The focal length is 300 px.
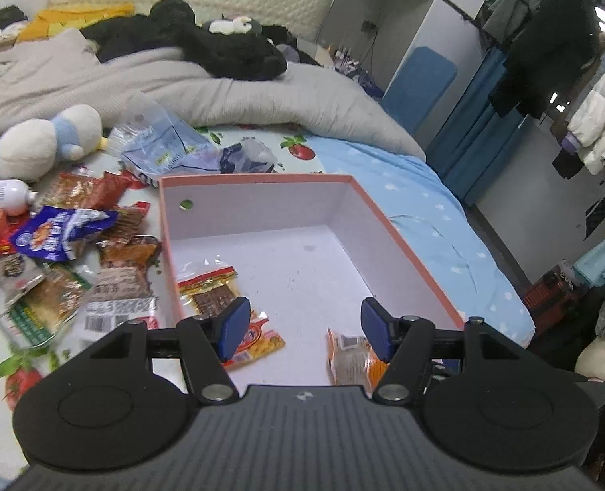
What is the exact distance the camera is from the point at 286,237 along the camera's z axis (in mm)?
508

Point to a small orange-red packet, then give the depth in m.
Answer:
[261,338], 0.369 m

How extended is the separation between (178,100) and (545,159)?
2201mm

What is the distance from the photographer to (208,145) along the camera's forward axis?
0.543m

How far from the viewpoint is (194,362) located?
0.240 ft

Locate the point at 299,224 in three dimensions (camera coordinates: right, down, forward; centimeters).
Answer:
(-0.5, -3.8, 52.7)

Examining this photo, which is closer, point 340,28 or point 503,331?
point 503,331

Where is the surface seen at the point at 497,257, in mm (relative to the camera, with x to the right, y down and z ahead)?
(1462, 103, 1901)

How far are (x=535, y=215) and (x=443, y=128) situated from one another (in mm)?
1026

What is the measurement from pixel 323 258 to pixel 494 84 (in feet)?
7.119

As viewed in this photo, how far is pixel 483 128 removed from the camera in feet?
5.930

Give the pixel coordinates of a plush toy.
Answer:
[47, 142]

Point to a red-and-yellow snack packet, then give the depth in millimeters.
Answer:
[209,289], 390 millimeters

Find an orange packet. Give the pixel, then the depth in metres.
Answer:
[353, 361], 0.345 metres

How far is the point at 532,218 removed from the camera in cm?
169.6

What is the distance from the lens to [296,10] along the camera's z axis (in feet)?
4.787

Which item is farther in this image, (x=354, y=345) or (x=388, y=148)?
(x=388, y=148)

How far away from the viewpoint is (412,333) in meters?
0.091

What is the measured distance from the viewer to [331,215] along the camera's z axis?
539 millimetres

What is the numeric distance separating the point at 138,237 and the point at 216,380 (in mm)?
391

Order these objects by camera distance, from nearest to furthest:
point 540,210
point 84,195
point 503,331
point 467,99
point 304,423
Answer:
point 304,423, point 84,195, point 503,331, point 540,210, point 467,99

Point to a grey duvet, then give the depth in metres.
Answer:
(186, 83), 0.595 metres
